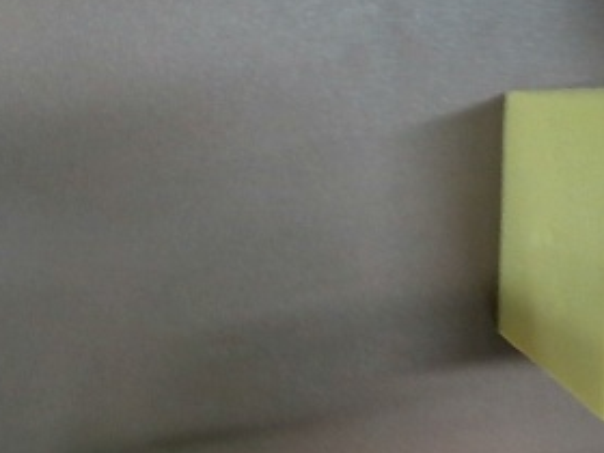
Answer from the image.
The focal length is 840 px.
<question>is the surface at (89,279) further away than 13in from cam
Reply YES or NO.</question>
<answer>NO.</answer>
<question>Estimate the camera's range to the surface at (169,197). [inches] A rough figure will do.</question>
<answer>8in.</answer>
<question>Can you tell how far the surface at (395,126) is from the camera, in inches? A rough figure will do.</question>
<answer>8in.</answer>
<question>Estimate the distance that separates the surface at (395,126) and the surface at (89,279). [inches] A rough figure will do.</question>
<answer>3in.</answer>
<question>Is the surface at (102,354) less than 10in out from the lens? Reply YES or NO.</question>
<answer>YES.</answer>
<question>Q: distance between the surface at (536,369) and the surface at (162,206), in inches? A rough figure will do.</question>
<answer>4in.</answer>
<question>Report the depth value at the surface at (316,218). [inches] A rough figure will do.</question>
<answer>8in.</answer>
